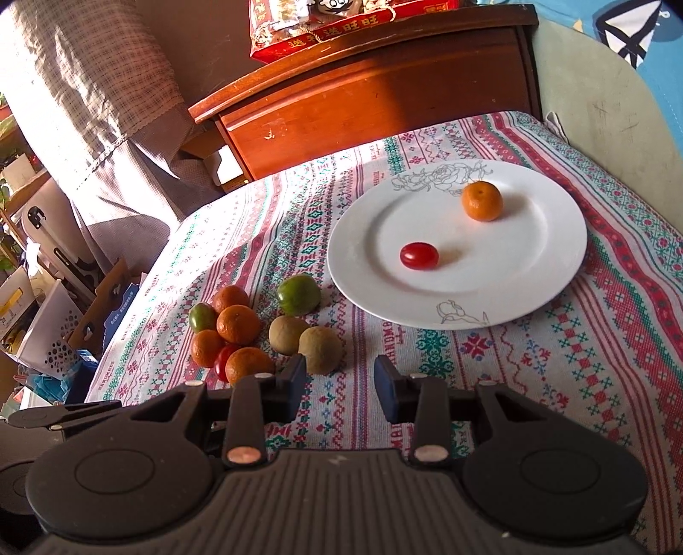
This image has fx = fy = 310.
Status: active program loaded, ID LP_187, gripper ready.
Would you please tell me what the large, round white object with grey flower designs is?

A plate.

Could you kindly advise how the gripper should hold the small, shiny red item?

Gently, with light pressure to avoid crushing it.

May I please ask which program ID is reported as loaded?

LP_187

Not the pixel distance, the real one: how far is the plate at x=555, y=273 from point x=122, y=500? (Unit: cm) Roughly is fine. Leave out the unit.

21

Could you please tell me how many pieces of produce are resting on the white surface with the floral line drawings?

There are two pieces on it.

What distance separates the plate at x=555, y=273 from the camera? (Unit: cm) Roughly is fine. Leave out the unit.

16

